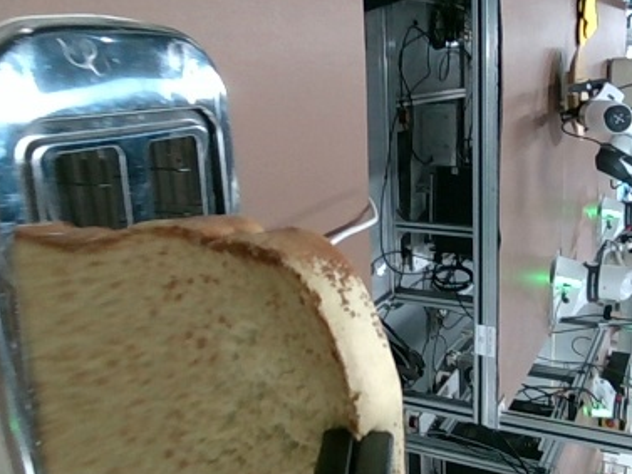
straight-line distance the spot at pixel (590, 268) to the spot at pixel (69, 305) (mm): 2064
straight-line distance the spot at pixel (139, 84) to the spot at pixel (25, 205) (mm): 80
straight-line distance the spot at pixel (321, 290) to the spot at pixel (530, 173) (mm): 1658
depth of the spot at pixel (530, 173) (mm): 1697
depth of the spot at pixel (25, 205) (mm): 274
